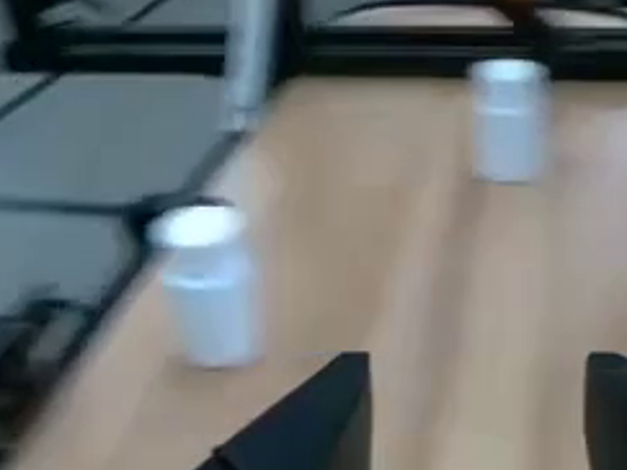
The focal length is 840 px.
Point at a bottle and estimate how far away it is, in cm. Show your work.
Location: (210, 272)
Opposite edges: (192, 204), (228, 366)
Size in pixels = √((228 − 192)² + (366 − 204)²) = 166 px
Physical size ≈ 7.9 cm
Depth = focal length × physical size / size in pixels = 840 × 7.9 / 166 = 40.0 cm
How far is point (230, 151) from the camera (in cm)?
60.3
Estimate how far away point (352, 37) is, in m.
0.739
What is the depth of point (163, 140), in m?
2.554
